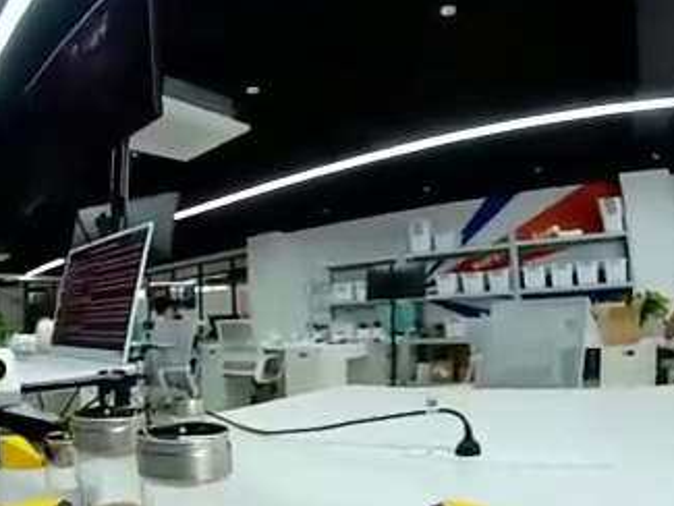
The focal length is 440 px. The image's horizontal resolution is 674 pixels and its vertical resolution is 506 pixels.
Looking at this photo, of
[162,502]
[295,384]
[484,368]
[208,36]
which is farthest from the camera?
[295,384]

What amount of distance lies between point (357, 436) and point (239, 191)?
431.3 cm

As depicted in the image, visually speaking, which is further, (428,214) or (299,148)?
(428,214)

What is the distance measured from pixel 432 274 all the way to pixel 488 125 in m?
2.503

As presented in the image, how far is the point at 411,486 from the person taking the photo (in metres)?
0.432

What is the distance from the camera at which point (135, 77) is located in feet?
1.950

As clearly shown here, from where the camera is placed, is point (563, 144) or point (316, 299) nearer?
point (563, 144)

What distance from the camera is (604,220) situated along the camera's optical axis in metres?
4.391

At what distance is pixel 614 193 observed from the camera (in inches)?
174.98

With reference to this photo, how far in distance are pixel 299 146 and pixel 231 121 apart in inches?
44.01

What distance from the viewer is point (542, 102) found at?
3647 mm

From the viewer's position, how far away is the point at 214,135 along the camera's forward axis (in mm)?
3449

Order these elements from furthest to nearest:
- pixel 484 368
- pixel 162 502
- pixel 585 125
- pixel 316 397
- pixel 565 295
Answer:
pixel 565 295
pixel 585 125
pixel 484 368
pixel 316 397
pixel 162 502

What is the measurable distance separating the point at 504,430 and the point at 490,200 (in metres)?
5.122

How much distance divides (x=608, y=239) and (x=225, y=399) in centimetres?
455.4

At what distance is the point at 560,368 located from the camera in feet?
4.411

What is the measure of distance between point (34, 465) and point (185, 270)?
5.754 m

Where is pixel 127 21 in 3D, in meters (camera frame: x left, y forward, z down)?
(0.333, 0.614, -0.414)

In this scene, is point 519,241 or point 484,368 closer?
point 484,368

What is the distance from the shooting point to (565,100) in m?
3.566

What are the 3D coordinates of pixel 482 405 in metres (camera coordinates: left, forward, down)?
(-0.334, 0.893, 0.323)

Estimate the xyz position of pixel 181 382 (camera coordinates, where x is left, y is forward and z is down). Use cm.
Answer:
(102.4, 267.8, 85.9)

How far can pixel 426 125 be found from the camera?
4108mm
